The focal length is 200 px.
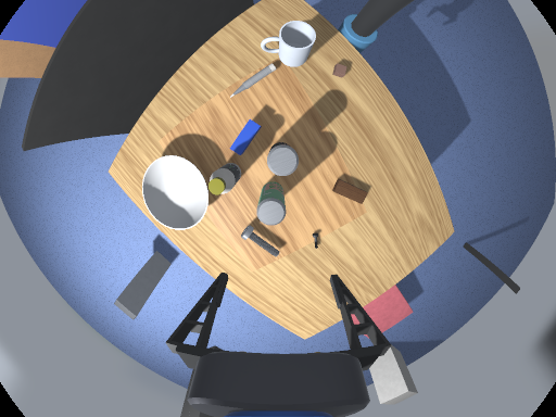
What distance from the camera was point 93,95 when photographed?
336 mm

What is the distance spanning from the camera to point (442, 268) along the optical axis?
5.436ft

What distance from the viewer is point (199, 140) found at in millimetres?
440

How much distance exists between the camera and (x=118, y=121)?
54.2cm

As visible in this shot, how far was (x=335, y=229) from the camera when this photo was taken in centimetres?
52.4

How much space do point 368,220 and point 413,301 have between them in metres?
2.099

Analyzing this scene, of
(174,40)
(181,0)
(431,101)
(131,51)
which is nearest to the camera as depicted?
(181,0)

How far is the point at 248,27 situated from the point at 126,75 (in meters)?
0.386

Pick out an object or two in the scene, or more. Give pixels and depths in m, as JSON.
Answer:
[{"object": "bowl", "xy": [175, 192], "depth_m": 0.480}, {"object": "block", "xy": [245, 137], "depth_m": 0.404}, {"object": "bolt", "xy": [258, 240], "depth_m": 0.505}, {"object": "marker", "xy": [255, 78], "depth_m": 0.377}, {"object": "bottle", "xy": [224, 178], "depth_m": 0.364}, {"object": "can", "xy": [282, 159], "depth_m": 0.328}]

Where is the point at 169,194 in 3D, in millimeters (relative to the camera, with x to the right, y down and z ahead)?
(-283, -36, 482)

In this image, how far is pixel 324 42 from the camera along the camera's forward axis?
35.7 cm

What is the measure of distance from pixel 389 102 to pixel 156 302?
244.1 cm

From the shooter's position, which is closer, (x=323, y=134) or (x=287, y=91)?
(x=287, y=91)

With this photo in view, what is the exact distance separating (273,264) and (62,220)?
2669mm

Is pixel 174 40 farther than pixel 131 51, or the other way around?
pixel 174 40

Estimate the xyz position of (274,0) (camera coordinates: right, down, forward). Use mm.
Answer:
(-9, -506, 311)

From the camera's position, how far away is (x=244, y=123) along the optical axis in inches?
16.87

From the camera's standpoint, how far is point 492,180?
1299 millimetres
